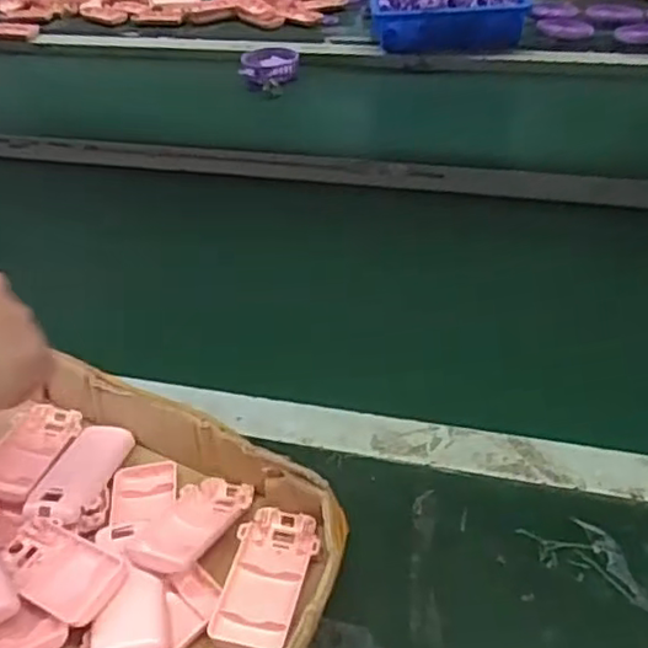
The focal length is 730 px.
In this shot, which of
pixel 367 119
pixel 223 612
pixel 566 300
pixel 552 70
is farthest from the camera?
pixel 367 119

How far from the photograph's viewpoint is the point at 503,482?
529 millimetres

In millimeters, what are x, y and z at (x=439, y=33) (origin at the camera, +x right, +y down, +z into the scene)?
(190, -476, 1180)

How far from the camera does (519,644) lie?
438mm

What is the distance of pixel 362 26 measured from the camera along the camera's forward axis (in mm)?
1420

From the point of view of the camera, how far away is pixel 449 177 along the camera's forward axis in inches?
34.49

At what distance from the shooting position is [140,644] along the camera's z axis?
42.4 cm

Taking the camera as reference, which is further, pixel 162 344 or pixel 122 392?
pixel 162 344

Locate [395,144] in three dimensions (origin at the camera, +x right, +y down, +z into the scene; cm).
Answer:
(13.3, -33.5, 134.7)

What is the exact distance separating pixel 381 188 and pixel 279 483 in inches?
20.92

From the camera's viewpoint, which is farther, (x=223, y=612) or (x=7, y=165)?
(x=7, y=165)

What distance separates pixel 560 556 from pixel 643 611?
57mm

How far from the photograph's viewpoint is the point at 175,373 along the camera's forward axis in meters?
1.092

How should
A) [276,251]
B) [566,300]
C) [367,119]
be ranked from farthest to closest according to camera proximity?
[367,119], [276,251], [566,300]

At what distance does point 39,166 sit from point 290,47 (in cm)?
46.3

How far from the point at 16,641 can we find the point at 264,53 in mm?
1006

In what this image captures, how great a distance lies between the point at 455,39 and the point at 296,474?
953 mm

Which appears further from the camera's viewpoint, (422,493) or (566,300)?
(566,300)

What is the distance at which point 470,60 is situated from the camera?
1174 millimetres

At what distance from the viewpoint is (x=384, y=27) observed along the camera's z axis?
3.878ft

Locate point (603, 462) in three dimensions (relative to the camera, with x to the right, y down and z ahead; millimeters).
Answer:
(203, 101, 527)

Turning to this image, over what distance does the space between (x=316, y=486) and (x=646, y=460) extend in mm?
250

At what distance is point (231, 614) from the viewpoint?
0.429m
